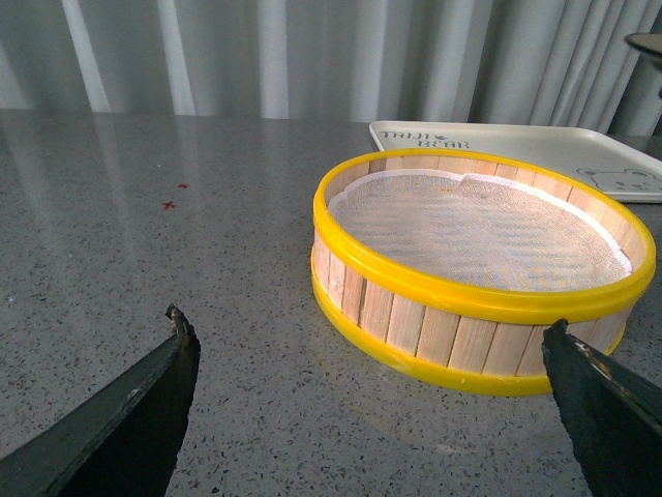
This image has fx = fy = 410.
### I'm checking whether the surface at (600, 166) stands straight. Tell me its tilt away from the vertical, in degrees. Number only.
89

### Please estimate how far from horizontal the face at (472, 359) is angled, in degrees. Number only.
90

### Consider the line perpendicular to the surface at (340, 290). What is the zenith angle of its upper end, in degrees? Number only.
89

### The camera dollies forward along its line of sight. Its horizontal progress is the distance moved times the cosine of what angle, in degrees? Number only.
31

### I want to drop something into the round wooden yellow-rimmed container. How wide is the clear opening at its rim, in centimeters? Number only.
21.2

